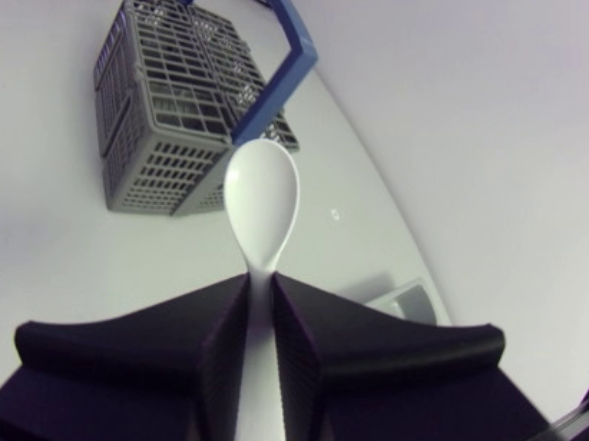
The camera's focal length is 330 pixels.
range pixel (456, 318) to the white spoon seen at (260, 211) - 69.4cm.
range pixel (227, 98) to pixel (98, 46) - 26.3cm.
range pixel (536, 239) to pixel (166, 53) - 69.3cm.
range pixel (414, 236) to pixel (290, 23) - 61.3cm.
